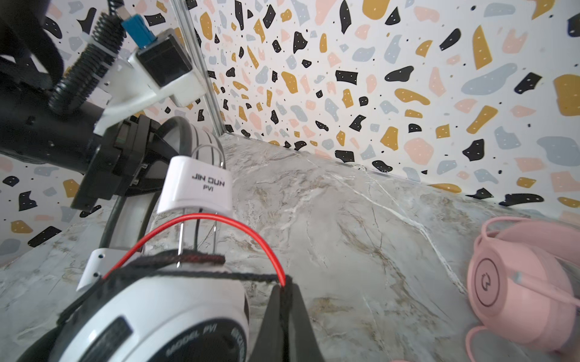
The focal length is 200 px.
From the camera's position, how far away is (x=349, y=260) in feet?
1.12

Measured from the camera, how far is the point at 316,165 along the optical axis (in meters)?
0.56

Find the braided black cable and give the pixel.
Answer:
(248,277)

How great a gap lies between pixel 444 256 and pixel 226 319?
0.36m

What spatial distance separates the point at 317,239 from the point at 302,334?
1.067ft

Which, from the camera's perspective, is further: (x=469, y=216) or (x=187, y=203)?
(x=469, y=216)

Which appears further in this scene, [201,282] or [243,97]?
[243,97]

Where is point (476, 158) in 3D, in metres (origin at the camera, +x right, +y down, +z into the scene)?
(0.373, -0.037, 0.397)

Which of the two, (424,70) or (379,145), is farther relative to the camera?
(379,145)

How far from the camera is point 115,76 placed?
0.16 meters

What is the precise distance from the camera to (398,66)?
1.305ft

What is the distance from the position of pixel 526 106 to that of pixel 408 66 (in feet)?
0.61

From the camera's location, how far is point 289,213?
0.44 m

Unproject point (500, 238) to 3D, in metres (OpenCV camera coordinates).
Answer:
(0.309, 0.080, 0.293)

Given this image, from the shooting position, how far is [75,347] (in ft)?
0.28

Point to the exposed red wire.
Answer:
[219, 217]

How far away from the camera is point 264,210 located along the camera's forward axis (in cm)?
45.5

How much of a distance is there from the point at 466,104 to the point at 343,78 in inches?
9.34

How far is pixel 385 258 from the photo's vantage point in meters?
0.34
